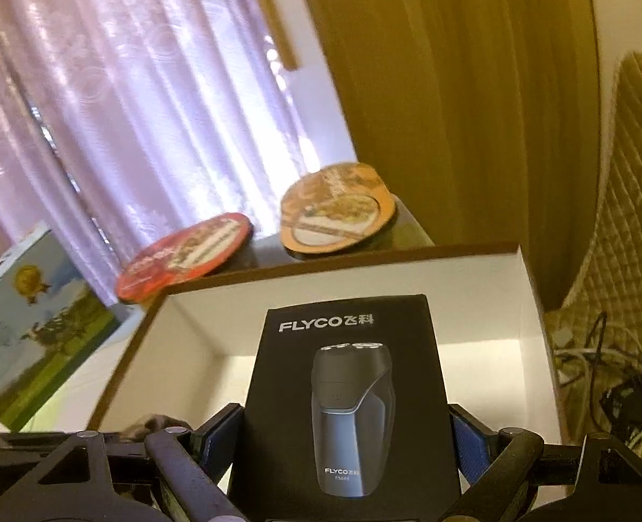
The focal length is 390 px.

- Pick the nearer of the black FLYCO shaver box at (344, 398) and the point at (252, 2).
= black FLYCO shaver box at (344, 398)
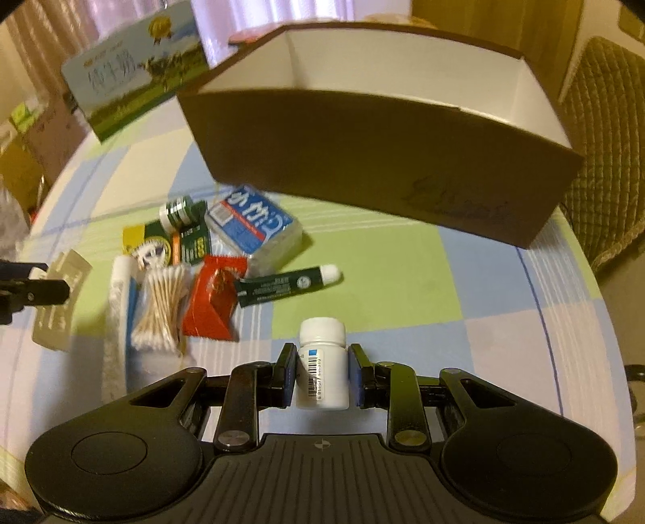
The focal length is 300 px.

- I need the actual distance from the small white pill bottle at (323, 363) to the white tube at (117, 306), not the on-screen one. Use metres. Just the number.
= 0.196
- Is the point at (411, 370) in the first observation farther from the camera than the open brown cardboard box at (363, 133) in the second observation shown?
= Nope
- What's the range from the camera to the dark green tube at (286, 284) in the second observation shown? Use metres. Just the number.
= 0.221
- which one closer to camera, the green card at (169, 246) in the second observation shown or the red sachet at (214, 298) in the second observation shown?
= red sachet
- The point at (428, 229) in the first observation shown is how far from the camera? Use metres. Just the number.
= 0.655
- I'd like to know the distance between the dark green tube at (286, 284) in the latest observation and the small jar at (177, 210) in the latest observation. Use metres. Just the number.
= 0.138
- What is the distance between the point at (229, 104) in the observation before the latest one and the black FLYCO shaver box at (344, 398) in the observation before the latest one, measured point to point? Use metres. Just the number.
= 1.212
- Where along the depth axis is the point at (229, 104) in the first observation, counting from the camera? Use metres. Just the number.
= 1.156
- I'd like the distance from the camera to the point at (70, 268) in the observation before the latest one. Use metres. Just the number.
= 0.480
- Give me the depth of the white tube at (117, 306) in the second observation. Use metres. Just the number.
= 0.212
